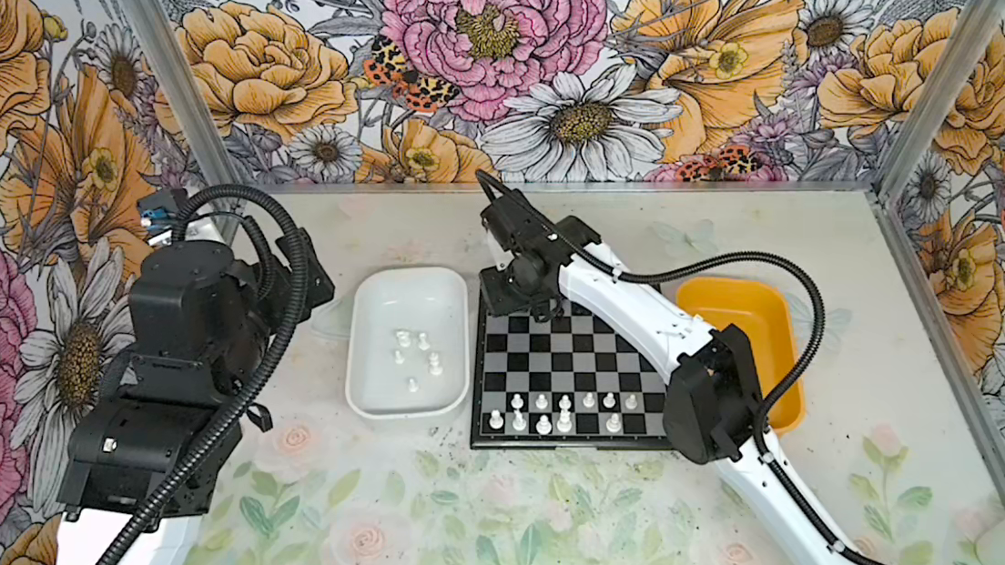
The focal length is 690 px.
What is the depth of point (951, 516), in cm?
87.3
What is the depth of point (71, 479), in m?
0.410
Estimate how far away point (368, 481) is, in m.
0.892
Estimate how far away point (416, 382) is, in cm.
97.8
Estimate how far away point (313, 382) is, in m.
0.995
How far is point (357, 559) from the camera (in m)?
0.833
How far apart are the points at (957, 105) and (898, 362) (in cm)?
42.6
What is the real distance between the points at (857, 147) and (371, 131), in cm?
86.3
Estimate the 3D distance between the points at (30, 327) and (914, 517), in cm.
108.1
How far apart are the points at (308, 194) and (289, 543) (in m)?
0.646
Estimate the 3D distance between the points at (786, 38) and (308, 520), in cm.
96.6
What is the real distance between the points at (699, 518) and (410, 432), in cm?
39.4
